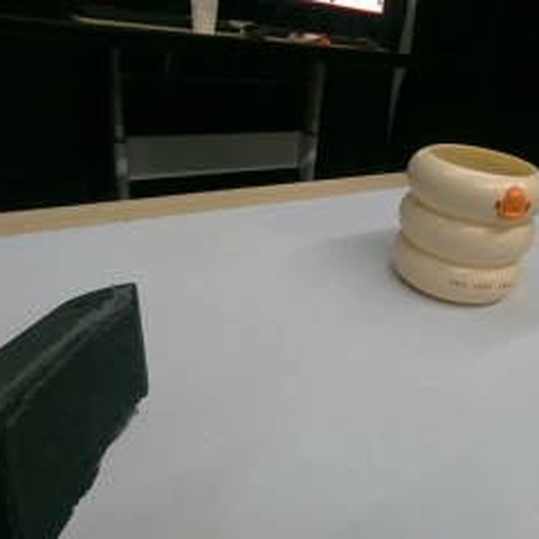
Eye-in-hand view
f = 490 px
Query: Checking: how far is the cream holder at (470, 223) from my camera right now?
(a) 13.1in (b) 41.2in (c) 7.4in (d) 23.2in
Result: a
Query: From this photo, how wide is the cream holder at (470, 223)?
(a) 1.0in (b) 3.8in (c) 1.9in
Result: b
